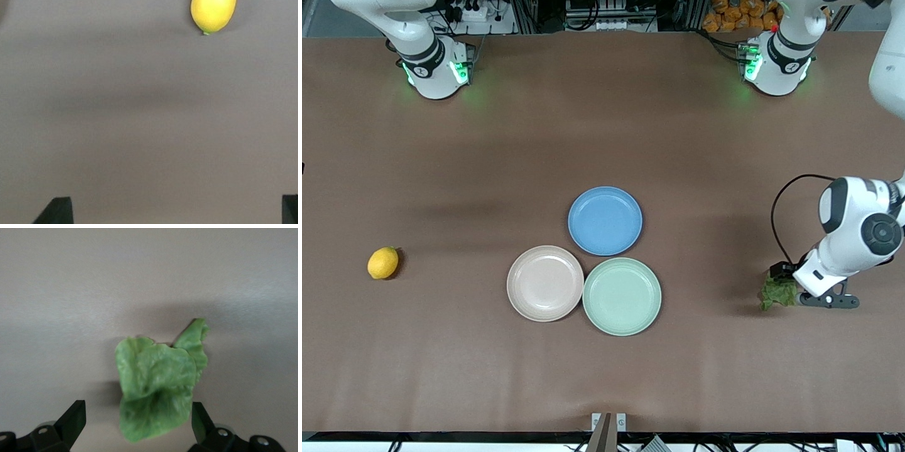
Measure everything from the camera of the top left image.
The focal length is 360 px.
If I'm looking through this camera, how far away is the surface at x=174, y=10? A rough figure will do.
It's about 54cm away.
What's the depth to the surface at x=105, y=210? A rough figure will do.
I'd say 69cm.
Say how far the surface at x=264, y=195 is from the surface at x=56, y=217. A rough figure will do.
It comes to 55cm.
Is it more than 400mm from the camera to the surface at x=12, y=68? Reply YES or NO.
YES.
